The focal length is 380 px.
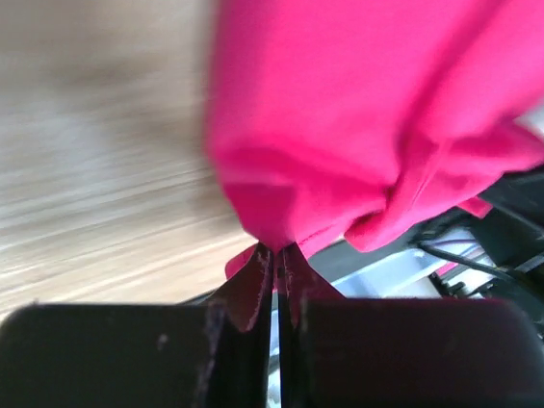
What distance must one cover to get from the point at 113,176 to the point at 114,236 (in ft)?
0.107

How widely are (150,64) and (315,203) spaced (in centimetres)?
9.1

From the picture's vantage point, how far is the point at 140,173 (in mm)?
106

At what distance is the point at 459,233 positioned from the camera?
1.281ft

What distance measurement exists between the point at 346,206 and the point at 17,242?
11.8cm

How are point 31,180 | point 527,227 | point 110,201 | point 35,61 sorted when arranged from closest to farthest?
1. point 35,61
2. point 31,180
3. point 110,201
4. point 527,227

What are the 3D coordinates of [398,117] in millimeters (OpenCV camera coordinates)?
(48, -33, 142)

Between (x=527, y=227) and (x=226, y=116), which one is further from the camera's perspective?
(x=527, y=227)

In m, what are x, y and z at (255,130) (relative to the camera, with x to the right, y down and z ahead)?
(-0.005, -0.022, 0.112)

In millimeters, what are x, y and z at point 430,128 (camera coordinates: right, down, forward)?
(67, -32, 155)

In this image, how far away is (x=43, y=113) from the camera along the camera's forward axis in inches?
3.00

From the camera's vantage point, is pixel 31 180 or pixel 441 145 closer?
pixel 31 180

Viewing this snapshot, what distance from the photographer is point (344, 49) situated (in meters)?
0.099

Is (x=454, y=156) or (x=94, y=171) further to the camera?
(x=454, y=156)

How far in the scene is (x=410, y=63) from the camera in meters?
0.117

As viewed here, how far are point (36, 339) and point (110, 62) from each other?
5.7 cm

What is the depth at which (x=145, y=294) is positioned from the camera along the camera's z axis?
18.4 cm

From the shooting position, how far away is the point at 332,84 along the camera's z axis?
0.110 m

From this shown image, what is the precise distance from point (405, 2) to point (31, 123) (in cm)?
9.2

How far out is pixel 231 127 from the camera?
0.349 feet

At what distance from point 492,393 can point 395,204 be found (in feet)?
0.521

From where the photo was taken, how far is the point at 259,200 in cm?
14.1

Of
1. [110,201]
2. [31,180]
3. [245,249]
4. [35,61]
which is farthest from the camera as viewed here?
[245,249]
